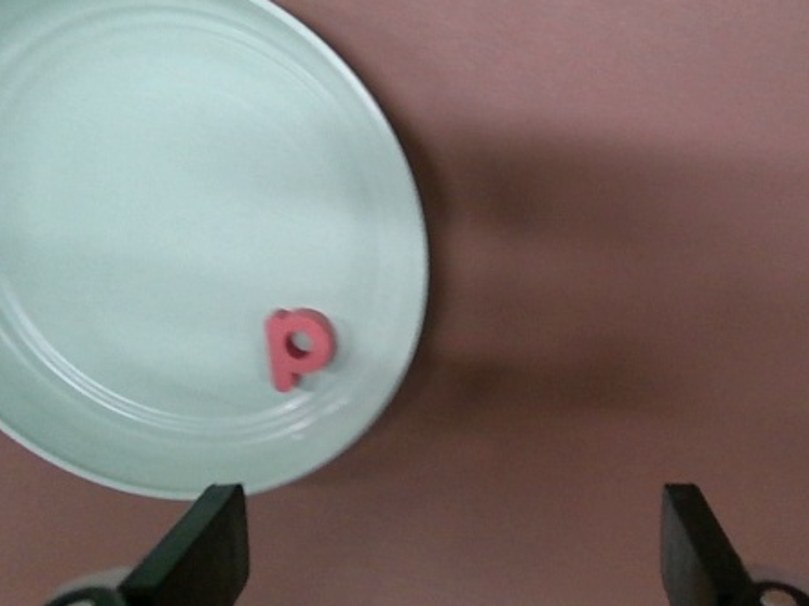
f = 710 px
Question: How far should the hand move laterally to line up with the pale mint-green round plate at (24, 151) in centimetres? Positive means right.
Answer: -16.9

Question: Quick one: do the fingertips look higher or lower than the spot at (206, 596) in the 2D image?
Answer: higher

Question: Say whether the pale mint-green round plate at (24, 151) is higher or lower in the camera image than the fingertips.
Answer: higher

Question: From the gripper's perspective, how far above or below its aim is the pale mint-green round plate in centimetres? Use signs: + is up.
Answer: 8.4

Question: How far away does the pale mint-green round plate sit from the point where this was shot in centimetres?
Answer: 26.3

